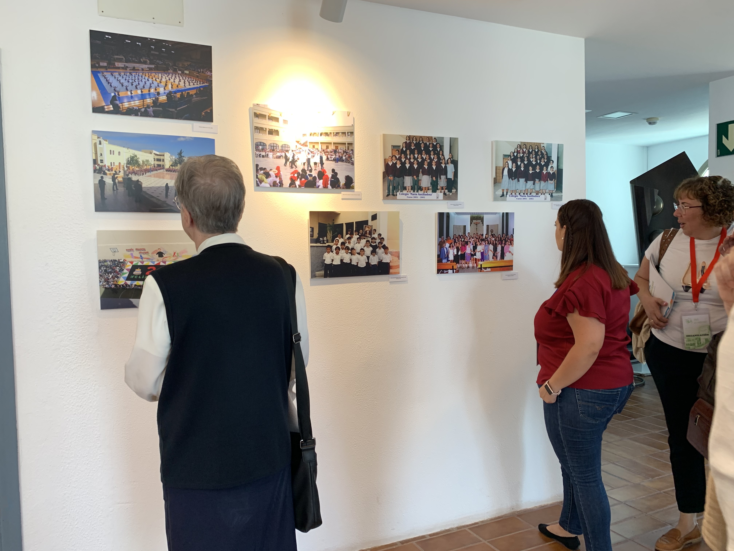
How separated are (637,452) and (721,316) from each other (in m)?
2.01

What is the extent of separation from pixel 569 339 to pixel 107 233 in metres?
2.00

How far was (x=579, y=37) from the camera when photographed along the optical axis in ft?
10.4

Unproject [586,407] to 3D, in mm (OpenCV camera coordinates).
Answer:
(932, 563, 2182)

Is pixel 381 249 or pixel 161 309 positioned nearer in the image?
pixel 161 309

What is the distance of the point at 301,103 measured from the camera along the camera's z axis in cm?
248

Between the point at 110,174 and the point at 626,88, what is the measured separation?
4.38 m

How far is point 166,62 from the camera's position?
220 cm

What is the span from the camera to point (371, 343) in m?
2.67

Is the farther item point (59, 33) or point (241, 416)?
point (59, 33)

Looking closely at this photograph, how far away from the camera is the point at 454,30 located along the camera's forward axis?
2.80 m

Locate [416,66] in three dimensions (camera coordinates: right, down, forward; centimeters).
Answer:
(26, -111, 272)

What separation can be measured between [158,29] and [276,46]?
0.52 metres

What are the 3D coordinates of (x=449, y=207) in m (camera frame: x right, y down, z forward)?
(0.45, -0.37, 2.82)

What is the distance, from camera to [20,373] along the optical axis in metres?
2.03

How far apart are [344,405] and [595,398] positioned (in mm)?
1176

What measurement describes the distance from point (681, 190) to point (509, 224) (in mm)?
863

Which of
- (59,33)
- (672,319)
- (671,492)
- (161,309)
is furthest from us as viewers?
(671,492)

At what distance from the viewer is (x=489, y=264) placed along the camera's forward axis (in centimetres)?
295

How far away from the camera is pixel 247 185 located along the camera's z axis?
93.0 inches

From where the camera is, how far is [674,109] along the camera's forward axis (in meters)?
5.52

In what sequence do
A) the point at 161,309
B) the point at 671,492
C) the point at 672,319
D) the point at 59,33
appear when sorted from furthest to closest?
the point at 671,492, the point at 672,319, the point at 59,33, the point at 161,309

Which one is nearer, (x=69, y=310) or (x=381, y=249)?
(x=69, y=310)
